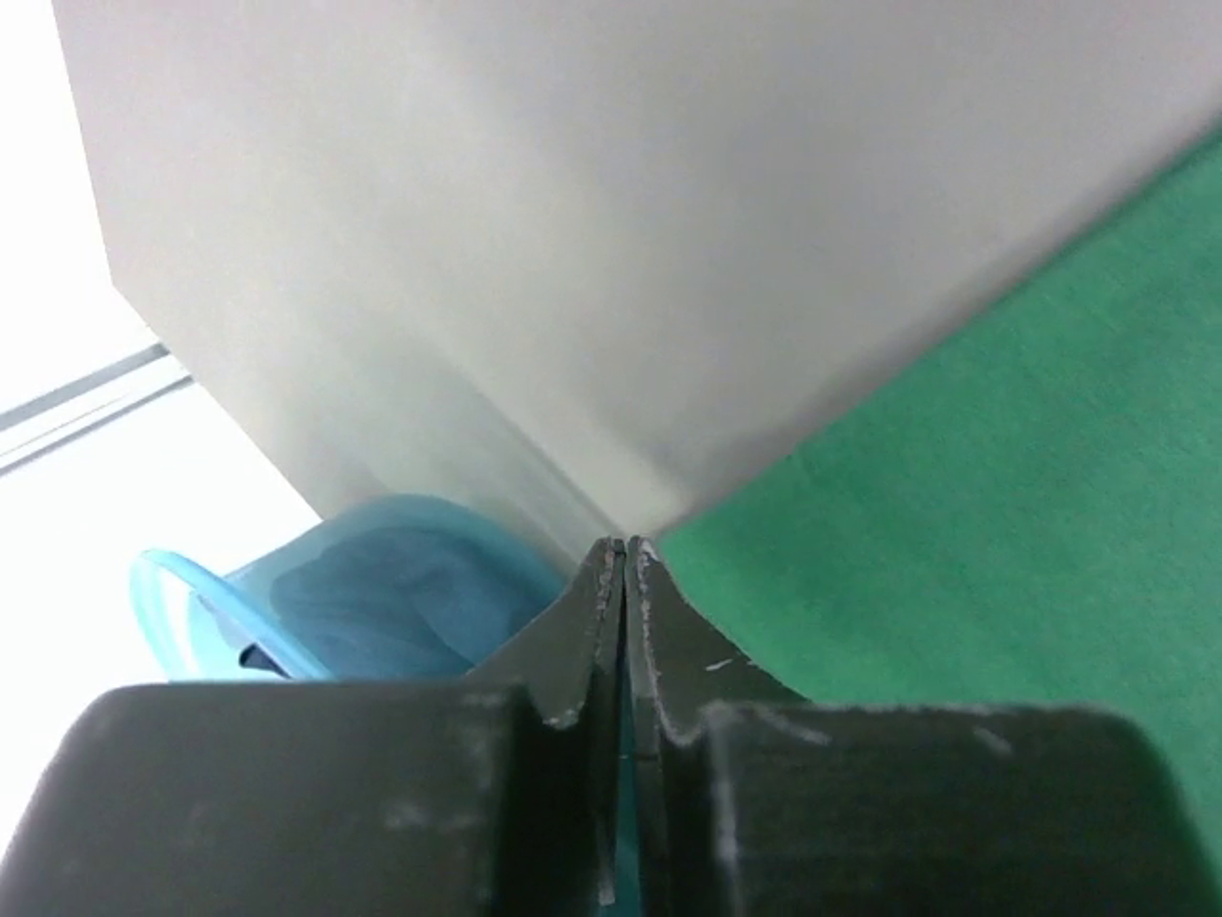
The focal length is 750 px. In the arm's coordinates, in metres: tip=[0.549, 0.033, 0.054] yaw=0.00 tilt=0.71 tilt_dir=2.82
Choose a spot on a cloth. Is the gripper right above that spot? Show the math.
Cloth: pixel (999, 533)
Going straight down, the gripper lands at: (686, 503)
Error right in the image ≈ 0.058 m
Error up in the image ≈ 0.024 m (as if seen from straight overhead; perspective puts the point's pixel below the landing spot)
Image right, in the arm's axes = (cos(yaw), sin(yaw)) = (cos(0.00), sin(0.00)) = (1.000, 0.000)
Image up, in the arm's axes = (-sin(yaw), cos(yaw)) = (0.000, 1.000)
Move = error right × image right + error up × image up = 0.058 × (1.000, 0.000) + 0.024 × (0.000, 1.000) = (0.058, 0.024) m
Target = tip + move = (0.549, 0.033) + (0.058, 0.024) = (0.607, 0.057) m
Length of the move = √(0.058² + 0.024²) = 0.063 m
Lined up (within 0.02 m)? 0.063 ≥ 0.02, so no
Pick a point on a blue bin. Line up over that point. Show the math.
Blue bin: pixel (409, 587)
Going straight down, the gripper lands at: (686, 503)
Error right in the image ≈ -0.090 m
Error up in the image ≈ -0.070 m
Image right, in the arm's axes = (cos(yaw), sin(yaw)) = (cos(0.00), sin(0.00)) = (1.000, 0.000)
Image up, in the arm's axes = (-sin(yaw), cos(yaw)) = (0.000, 1.000)
Move = error right × image right + error up × image up = -0.090 × (1.000, 0.000) + (-0.070) × (0.000, 1.000) = (-0.090, -0.070) m
Target = tip + move = (0.549, 0.033) + (-0.090, -0.070) = (0.459, -0.037) m
Length of the move = √((-0.090)² + (-0.070)²) = 0.114 m
Lined up before the move (within 0.02 m)? 0.114 ≥ 0.02, so no
